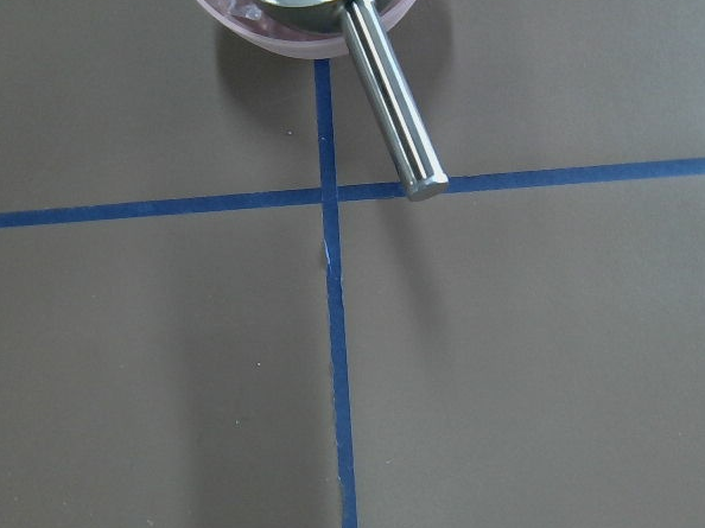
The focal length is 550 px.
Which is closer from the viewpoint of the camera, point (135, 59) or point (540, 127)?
point (540, 127)

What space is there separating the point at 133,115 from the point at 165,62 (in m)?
0.041

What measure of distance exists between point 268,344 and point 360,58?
0.609 ft

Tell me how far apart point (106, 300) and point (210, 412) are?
0.100 metres

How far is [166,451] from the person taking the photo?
13.91 inches

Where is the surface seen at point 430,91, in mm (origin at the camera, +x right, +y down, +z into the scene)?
(49, -109, 346)

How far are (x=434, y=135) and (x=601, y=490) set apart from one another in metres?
0.240

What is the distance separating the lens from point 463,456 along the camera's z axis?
33.8cm

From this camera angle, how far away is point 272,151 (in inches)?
13.90

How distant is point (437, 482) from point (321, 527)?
0.257 feet

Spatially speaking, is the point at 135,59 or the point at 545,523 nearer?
the point at 545,523

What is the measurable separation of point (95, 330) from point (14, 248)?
0.256 feet

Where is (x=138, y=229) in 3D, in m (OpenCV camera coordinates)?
(-0.139, -0.022, 0.359)

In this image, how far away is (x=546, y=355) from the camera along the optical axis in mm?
335

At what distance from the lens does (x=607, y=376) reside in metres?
0.332

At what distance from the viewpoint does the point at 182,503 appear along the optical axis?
0.352m

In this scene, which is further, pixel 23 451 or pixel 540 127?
pixel 23 451

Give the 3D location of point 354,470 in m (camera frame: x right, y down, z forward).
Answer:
(0.001, 0.129, 0.343)

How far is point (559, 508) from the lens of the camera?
33.2 cm

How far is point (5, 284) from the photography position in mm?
365

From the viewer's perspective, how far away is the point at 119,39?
36.3cm
